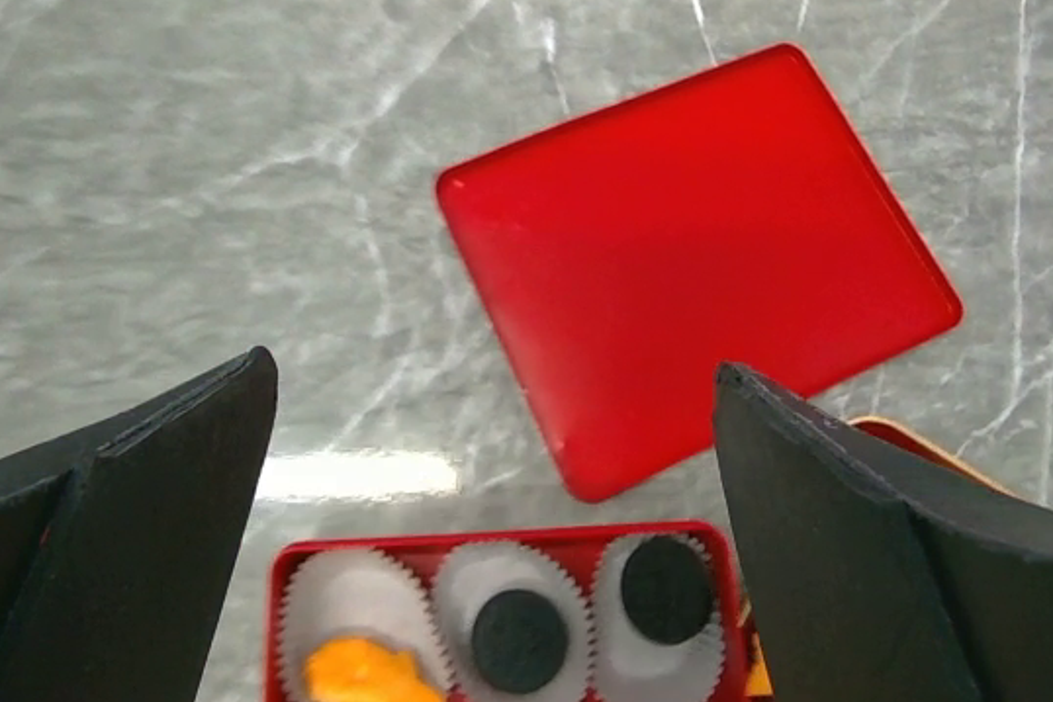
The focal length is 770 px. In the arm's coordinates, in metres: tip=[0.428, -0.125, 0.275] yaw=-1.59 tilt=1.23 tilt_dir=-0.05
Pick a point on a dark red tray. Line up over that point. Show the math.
Dark red tray: at (574, 548)
Going straight down, the gripper lands at: (468, 492)
Error right in the picture: about 0.052 m
Error up in the picture: about -0.027 m
Picture right, in the arm's axes = (cos(yaw), sin(yaw)) = (cos(-1.59), sin(-1.59)) = (-0.019, -1.000)
Picture up, in the arm's axes = (-sin(yaw), cos(yaw)) = (1.000, -0.019)
Move = error right * picture right + error up * picture up = 0.052 * (-0.019, -1.000) + (-0.027) * (1.000, -0.019) = (-0.028, -0.051) m
Target = tip + move = (0.428, -0.125) + (-0.028, -0.051) = (0.400, -0.176) m
Length of the move = sqrt((-0.028)^2 + (-0.051)^2) = 0.058 m
Lined up before moving (within 0.02 m)? 0.058 >= 0.02, so no
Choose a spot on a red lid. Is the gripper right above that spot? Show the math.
Red lid: at (705, 221)
Going straight down, the gripper lands at: (468, 492)
Error right in the picture: about 0.132 m
Error up in the picture: about 0.154 m
Picture right, in the arm's axes = (cos(yaw), sin(yaw)) = (cos(-1.59), sin(-1.59)) = (-0.019, -1.000)
Picture up, in the arm's axes = (-sin(yaw), cos(yaw)) = (1.000, -0.019)
Move = error right * picture right + error up * picture up = 0.132 * (-0.019, -1.000) + 0.154 * (1.000, -0.019) = (0.151, -0.135) m
Target = tip + move = (0.428, -0.125) + (0.151, -0.135) = (0.579, -0.260) m
Length of the move = sqrt(0.151^2 + (-0.135)^2) = 0.203 m
Lined up (within 0.02 m)? 0.203 >= 0.02, so no
